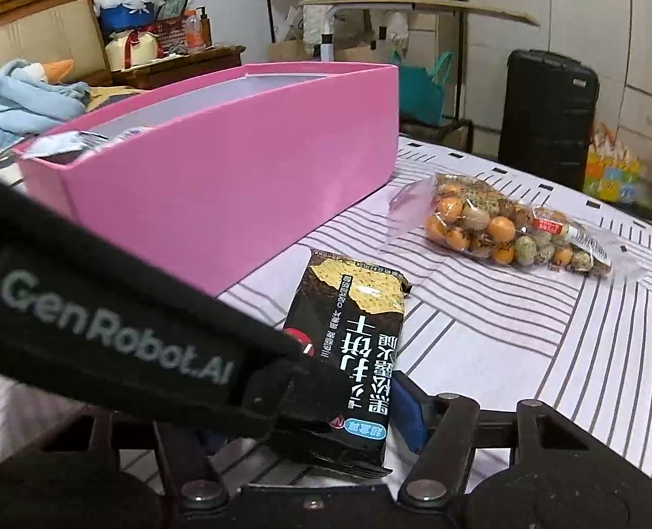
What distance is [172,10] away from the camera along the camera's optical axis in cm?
116.4

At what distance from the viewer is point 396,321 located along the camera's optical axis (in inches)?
6.08

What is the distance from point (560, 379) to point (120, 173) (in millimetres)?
226

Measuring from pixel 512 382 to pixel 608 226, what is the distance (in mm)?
229

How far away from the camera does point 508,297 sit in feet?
0.68

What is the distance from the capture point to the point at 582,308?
0.19m

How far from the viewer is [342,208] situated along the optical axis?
0.30 m

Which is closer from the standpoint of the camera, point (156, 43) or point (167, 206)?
point (167, 206)

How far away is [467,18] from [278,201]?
60.20 inches

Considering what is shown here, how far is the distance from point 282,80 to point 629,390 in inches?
16.17

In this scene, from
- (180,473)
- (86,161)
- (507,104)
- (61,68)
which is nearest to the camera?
(180,473)

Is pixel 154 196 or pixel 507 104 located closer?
pixel 154 196

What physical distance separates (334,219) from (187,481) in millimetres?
249

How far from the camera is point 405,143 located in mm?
438

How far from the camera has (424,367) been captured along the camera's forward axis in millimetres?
170

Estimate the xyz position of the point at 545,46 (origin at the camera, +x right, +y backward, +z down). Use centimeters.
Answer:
(87.7, -115.3, -89.1)

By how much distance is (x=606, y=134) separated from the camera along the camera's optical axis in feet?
3.87

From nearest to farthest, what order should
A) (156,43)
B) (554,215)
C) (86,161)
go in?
(86,161) < (554,215) < (156,43)

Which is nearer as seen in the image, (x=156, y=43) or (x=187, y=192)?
(x=187, y=192)

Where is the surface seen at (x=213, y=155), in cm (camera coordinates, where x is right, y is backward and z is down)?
(-5.7, -18.5, -5.7)

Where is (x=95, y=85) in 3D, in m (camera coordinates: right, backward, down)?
(-0.766, -1.012, -0.628)

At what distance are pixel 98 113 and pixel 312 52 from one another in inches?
47.44

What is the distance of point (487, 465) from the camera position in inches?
4.85
